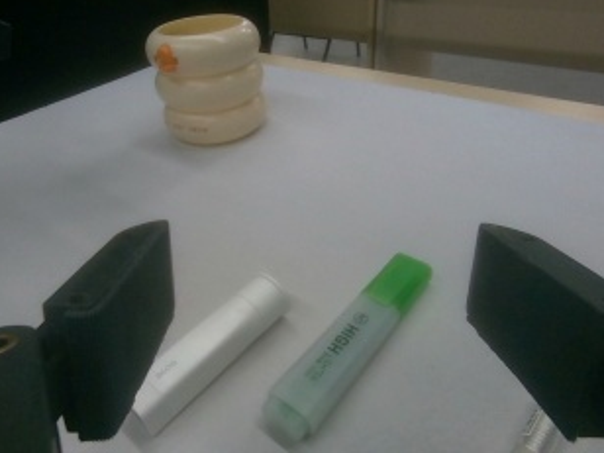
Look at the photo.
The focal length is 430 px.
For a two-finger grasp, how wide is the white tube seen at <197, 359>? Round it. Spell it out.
Two centimetres.
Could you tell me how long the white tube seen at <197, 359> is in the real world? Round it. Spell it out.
Nine centimetres.
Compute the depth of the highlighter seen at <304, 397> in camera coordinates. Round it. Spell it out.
Eighteen centimetres.
